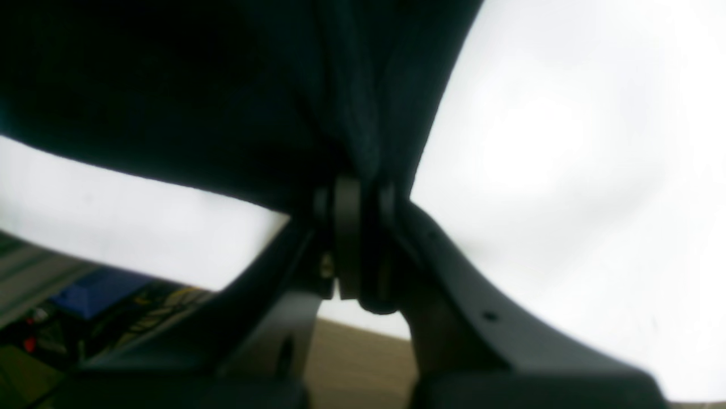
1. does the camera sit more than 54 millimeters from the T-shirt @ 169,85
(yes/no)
Yes.
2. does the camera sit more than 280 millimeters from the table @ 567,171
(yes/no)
No.
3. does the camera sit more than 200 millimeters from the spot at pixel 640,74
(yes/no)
No.
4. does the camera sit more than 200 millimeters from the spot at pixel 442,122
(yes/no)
No.
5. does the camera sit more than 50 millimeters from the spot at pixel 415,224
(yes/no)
Yes.
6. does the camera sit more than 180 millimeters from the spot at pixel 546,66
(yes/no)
No.
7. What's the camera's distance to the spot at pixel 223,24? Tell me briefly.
Approximately 119 millimeters.
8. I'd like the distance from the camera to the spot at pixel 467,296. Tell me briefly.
Roughly 61 millimeters.
